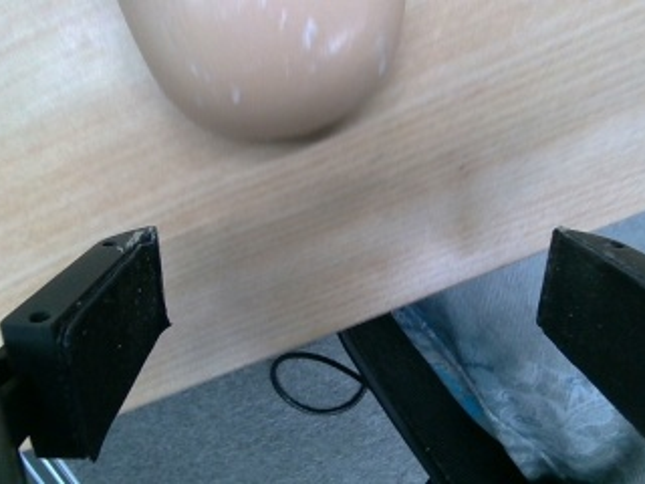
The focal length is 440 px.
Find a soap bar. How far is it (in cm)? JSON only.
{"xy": [267, 65], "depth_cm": 8.1}
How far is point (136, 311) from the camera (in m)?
0.081
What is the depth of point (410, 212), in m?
0.113
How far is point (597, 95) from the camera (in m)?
0.105
